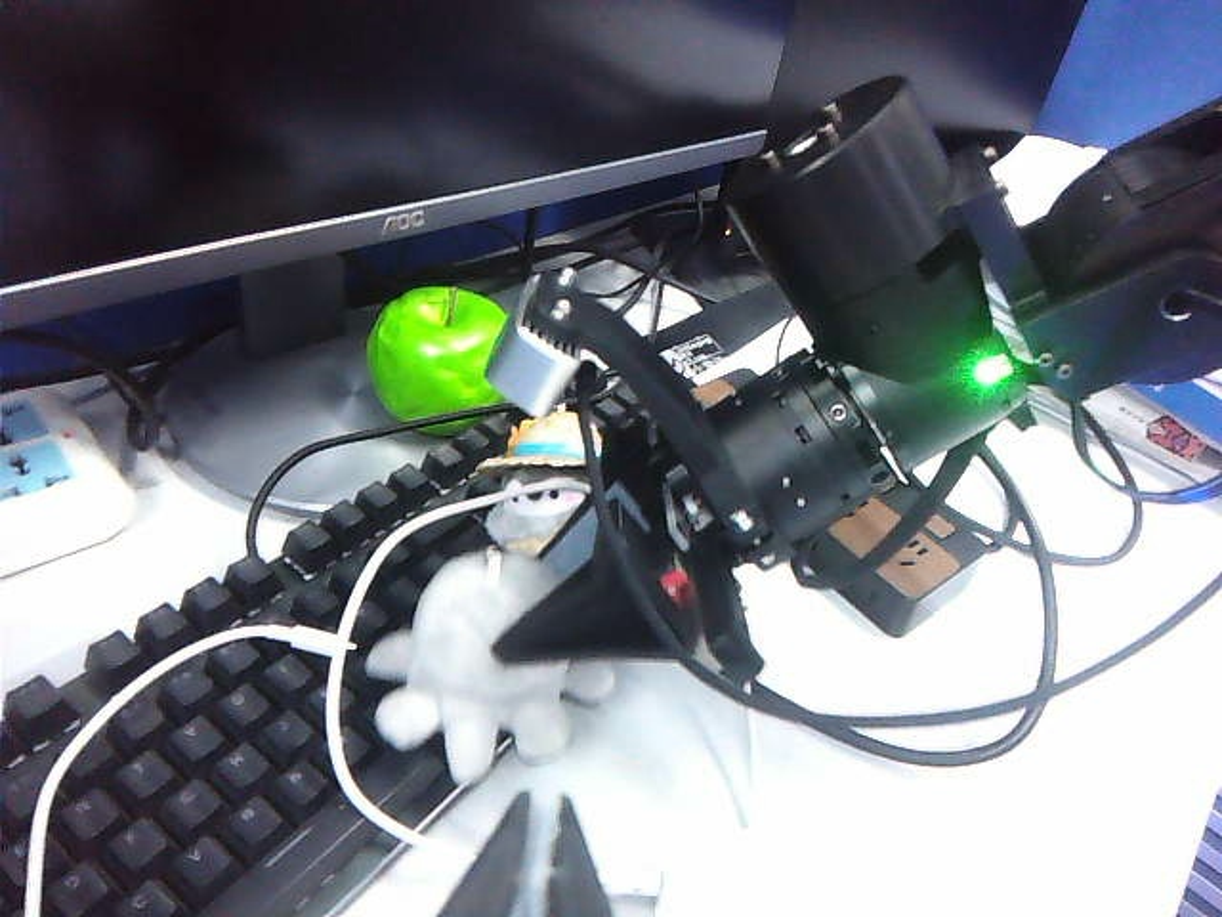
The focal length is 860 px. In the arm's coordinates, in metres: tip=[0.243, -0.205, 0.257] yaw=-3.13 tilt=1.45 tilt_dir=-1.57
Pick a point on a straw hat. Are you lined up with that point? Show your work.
Straw hat: at (545, 457)
Going straight down, the gripper lands: below the picture
Offset right in the picture ≈ -0.016 m
Offset up in the picture ≈ 0.245 m
Picture right, in the arm's axes = (cos(yaw), sin(yaw)) = (cos(-3.13), sin(-3.13)) = (-1.000, -0.012)
Picture up, in the arm's axes = (-sin(yaw), cos(yaw)) = (0.012, -1.000)
Move = offset right × picture right + offset up × picture up = -0.016 × (-1.000, -0.012) + 0.245 × (0.012, -1.000) = (0.019, -0.245) m
Goal = tip + move = (0.243, -0.205) + (0.019, -0.245) = (0.262, -0.450) m
Distance to move = √(0.019² + (-0.245)²) = 0.246 m
Lined up (within 0.02 m)? 0.246 ≥ 0.02, so no
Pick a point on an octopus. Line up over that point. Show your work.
Octopus: at (468, 667)
Going straight down, the gripper lands: below the picture
Offset right in the picture ≈ -0.035 m
Offset up in the picture ≈ 0.158 m
Picture right, in the arm's axes = (cos(yaw), sin(yaw)) = (cos(-3.13), sin(-3.13)) = (-1.000, -0.012)
Picture up, in the arm's axes = (-sin(yaw), cos(yaw)) = (0.012, -1.000)
Move = offset right × picture right + offset up × picture up = -0.035 × (-1.000, -0.012) + 0.158 × (0.012, -1.000) = (0.037, -0.158) m
Goal = tip + move = (0.243, -0.205) + (0.037, -0.158) = (0.280, -0.363) m
Distance to move = √(0.037² + (-0.158)²) = 0.162 m
Already lined up (within 0.02 m)? 0.162 ≥ 0.02, so no
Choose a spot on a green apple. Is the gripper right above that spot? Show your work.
Green apple: at (436, 344)
Going straight down, the gripper lands: below the picture
Offset right in the picture ≈ -0.083 m
Offset up in the picture ≈ 0.351 m
Picture right, in the arm's axes = (cos(yaw), sin(yaw)) = (cos(-3.13), sin(-3.13)) = (-1.000, -0.012)
Picture up, in the arm's axes = (-sin(yaw), cos(yaw)) = (0.012, -1.000)
Move = offset right × picture right + offset up × picture up = -0.083 × (-1.000, -0.012) + 0.351 × (0.012, -1.000) = (0.087, -0.350) m
Goal = tip + move = (0.243, -0.205) + (0.087, -0.350) = (0.330, -0.555) m
Distance to move = √(0.087² + (-0.350)²) = 0.361 m
Lined up (within 0.02 m)? 0.361 ≥ 0.02, so no
